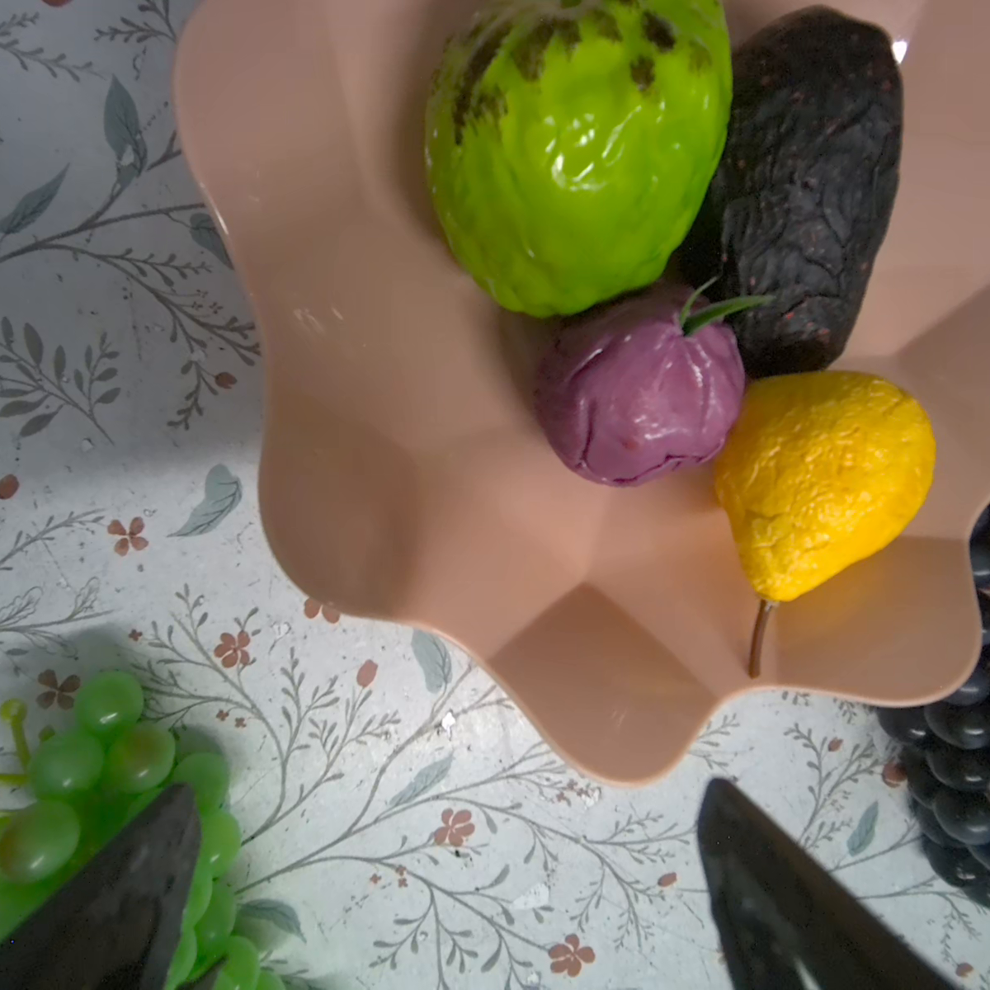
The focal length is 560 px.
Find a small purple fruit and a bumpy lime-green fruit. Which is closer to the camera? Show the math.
Small purple fruit: at (639, 373), depth ≈ 14.2 cm
Bumpy lime-green fruit: at (579, 97), depth ≈ 11.2 cm
Comparison: 11.2 < 14.2
Closer: bumpy lime-green fruit
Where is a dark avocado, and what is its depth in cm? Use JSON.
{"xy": [794, 218], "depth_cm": 14.4}
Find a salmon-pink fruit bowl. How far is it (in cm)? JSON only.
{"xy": [431, 520], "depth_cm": 16.0}
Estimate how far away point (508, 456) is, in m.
0.18
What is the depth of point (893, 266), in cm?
17.5
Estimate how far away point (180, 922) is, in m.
0.09
